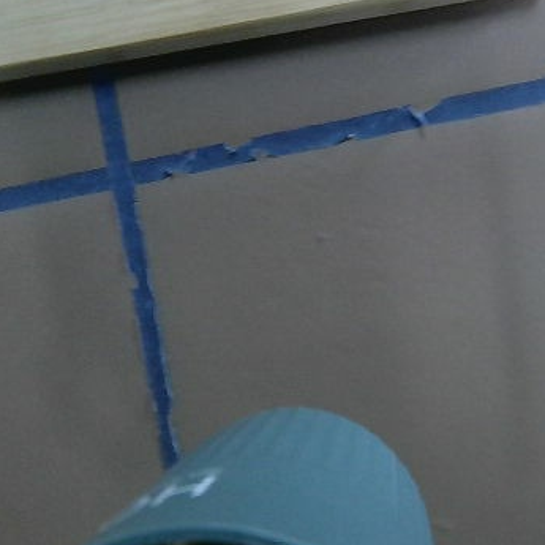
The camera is 29.6 centimeters above the table.
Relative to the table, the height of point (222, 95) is 0.0 centimeters.
